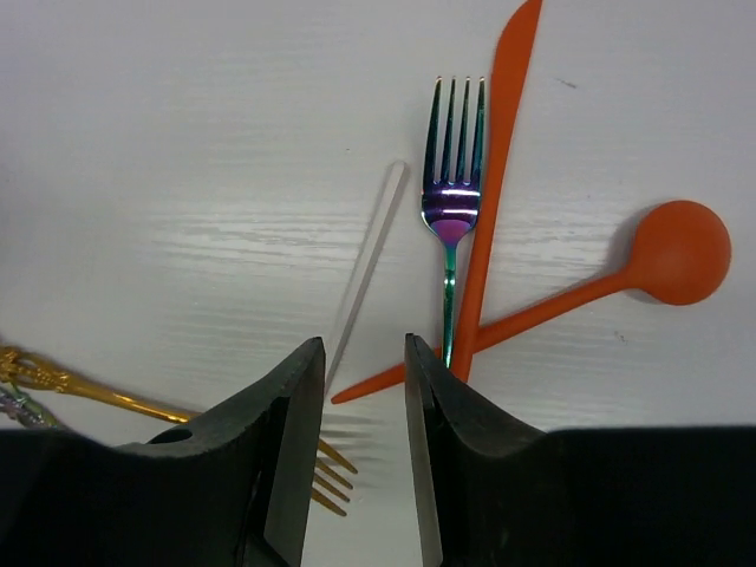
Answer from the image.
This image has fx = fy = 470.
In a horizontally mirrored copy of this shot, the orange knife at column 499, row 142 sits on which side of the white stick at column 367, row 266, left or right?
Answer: Left
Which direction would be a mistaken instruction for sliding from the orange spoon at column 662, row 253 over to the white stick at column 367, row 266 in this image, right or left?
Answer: Right
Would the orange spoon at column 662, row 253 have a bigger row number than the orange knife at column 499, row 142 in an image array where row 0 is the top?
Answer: Yes
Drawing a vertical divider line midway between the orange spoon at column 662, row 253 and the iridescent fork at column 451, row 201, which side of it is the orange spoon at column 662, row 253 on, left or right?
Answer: Right
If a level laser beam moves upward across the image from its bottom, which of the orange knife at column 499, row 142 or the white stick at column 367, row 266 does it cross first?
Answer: The white stick
